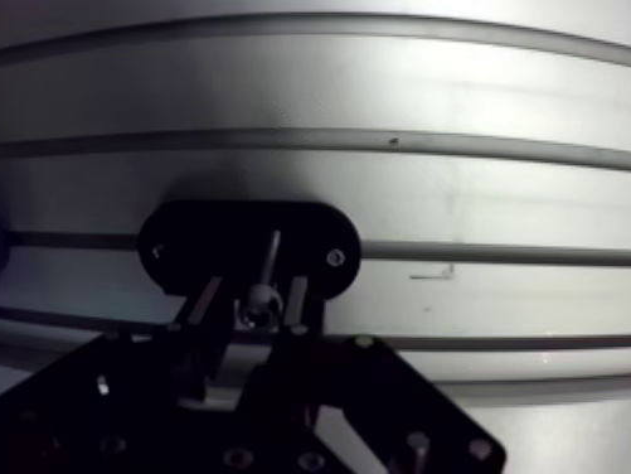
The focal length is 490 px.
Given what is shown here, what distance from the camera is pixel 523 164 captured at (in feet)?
0.651

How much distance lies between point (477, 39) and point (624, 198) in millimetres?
104

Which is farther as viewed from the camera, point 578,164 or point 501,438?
point 501,438

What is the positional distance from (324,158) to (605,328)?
0.173 metres

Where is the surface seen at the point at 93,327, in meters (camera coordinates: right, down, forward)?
(-0.128, 0.051, 0.254)

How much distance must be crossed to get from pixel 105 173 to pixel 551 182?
210 mm

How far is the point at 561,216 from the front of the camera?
0.205 metres

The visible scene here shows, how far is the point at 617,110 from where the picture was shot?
184 millimetres

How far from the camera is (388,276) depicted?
0.730 ft

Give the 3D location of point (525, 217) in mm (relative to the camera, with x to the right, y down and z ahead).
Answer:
(96, -9, 207)

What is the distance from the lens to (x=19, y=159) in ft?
0.719

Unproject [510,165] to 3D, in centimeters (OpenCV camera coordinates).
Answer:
(8.6, -3.2, 19.9)

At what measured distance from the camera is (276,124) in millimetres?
203

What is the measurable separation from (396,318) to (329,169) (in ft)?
0.259

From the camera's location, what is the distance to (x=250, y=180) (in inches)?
8.38

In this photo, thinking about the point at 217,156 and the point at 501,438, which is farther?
the point at 501,438

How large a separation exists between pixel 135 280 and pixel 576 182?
221 millimetres

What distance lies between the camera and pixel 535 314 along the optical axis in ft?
0.731

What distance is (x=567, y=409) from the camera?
0.751 ft

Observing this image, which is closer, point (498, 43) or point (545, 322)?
point (498, 43)

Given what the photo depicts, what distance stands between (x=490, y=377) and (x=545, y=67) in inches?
6.28
